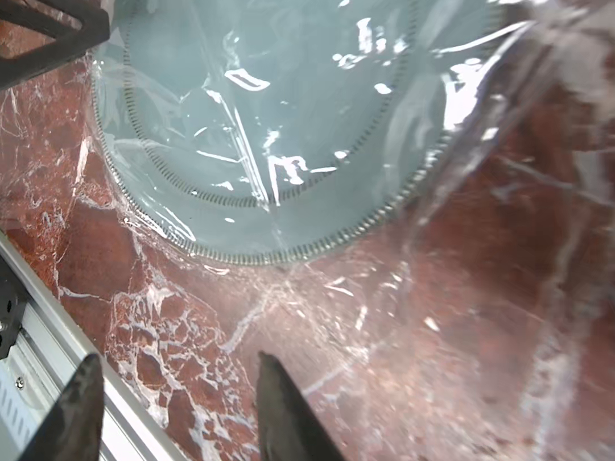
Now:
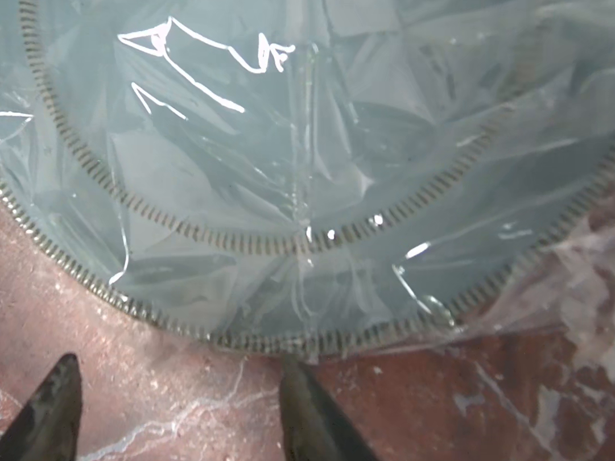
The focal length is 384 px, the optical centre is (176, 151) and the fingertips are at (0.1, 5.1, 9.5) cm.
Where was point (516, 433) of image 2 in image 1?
[566, 201]
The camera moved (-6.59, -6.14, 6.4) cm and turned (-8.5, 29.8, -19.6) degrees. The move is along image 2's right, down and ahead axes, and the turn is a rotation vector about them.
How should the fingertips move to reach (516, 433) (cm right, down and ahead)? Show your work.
Same point in image 1: (566, 201)
Lens distortion: small
With the camera's turn undone = (566, 201) rotated by (8.5, -29.8, 19.6) degrees = (264, 202)
Shift in x = 264 - 516 = -252 px
Pixels from centre = 264 - 176 = 88 px
Depth = (focal length × move right - pixels from centre × move ahead) / shift = (384 × (-6.59) - 88 × 6.4) / (-252) = (-2530.56 - 563.2) / (-252) = -3093.76 / (-252) = 12.3 cm
Right of the camera ≈ 10.9 cm
Down from the camera ≈ 8.5 cm
From the fingertips = (right, down, depth) - fingertips = (10.9, 8.5, 12.3) - (0.1, 5.1, 9.5) = (10.8, 3.4, 2.8) cm
If I closed now, would that point be between the fingertips? no
